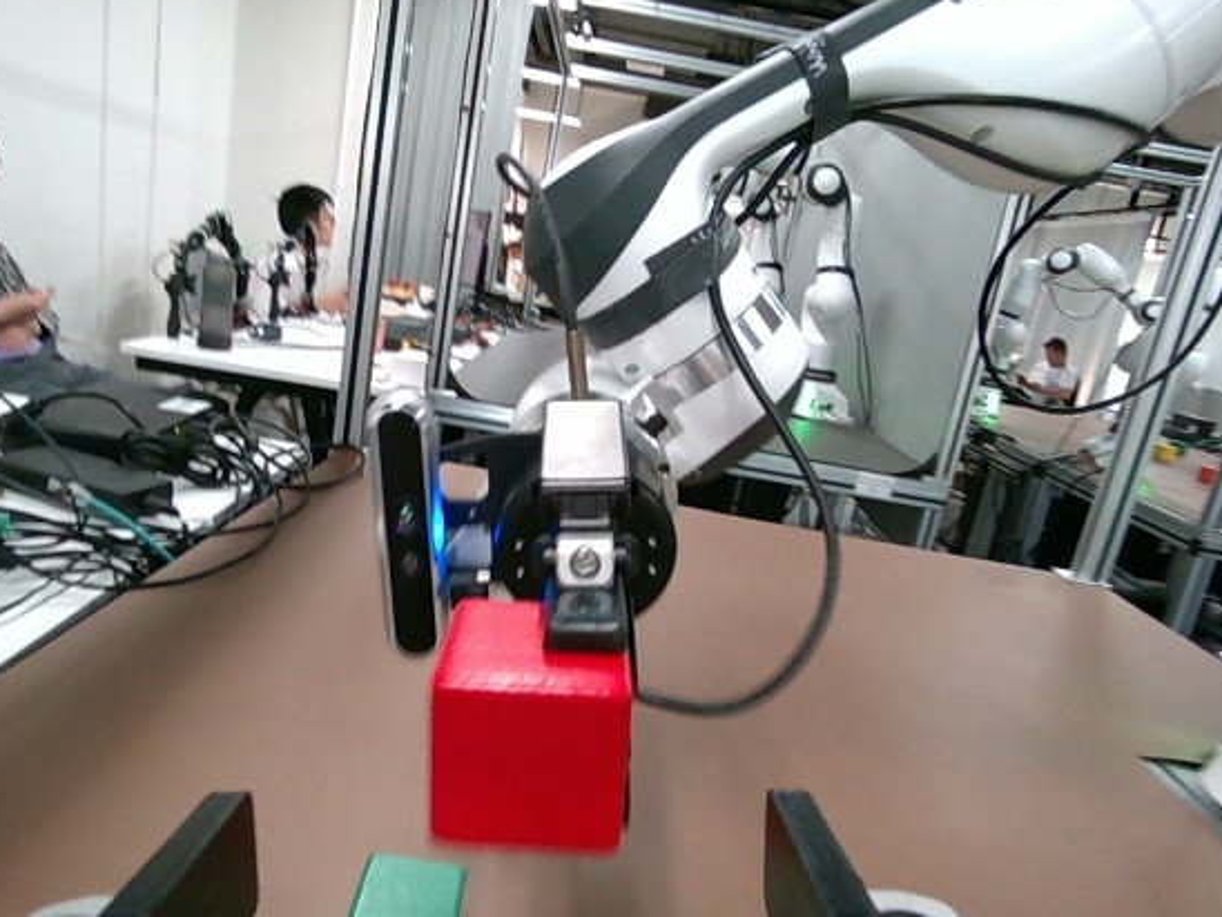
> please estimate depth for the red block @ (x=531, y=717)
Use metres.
0.28
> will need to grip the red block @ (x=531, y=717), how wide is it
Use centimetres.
6
